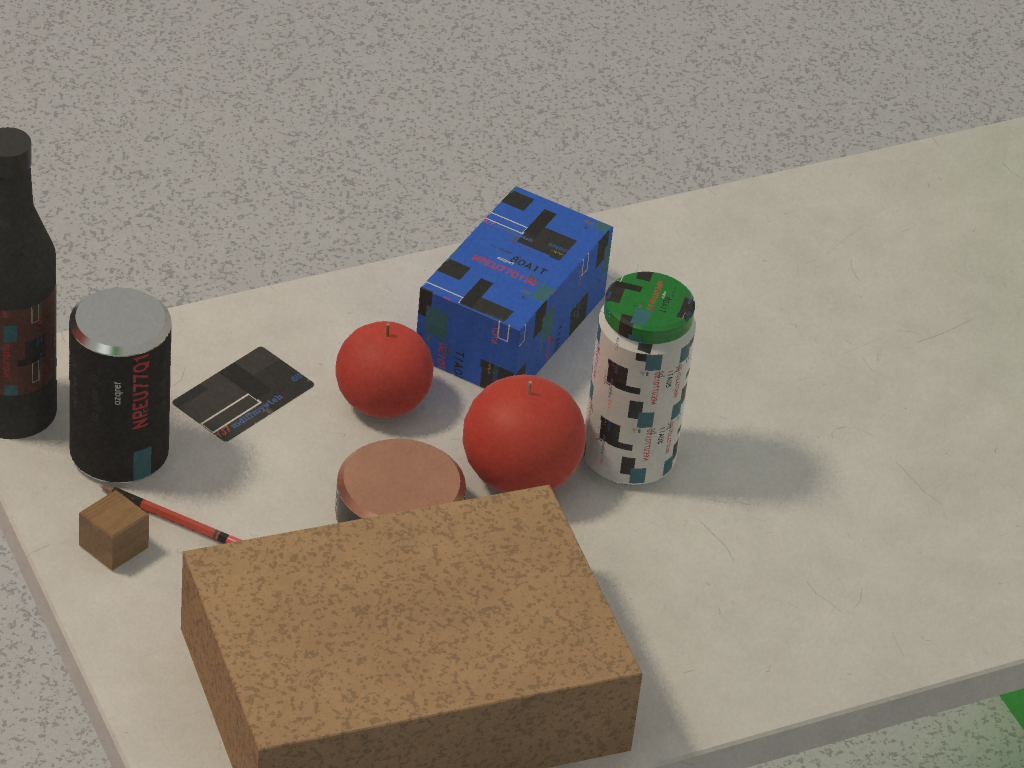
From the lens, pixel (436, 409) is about 249 centimeters away.
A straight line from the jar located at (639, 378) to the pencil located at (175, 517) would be 32 centimeters long.
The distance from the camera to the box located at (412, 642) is 223 centimeters.
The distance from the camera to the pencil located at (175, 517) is 238 centimeters.
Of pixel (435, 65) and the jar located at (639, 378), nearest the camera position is the jar located at (639, 378).
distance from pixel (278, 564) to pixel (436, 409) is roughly 26 centimeters
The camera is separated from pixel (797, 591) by 239 centimeters.
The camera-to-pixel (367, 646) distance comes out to 222 centimeters.
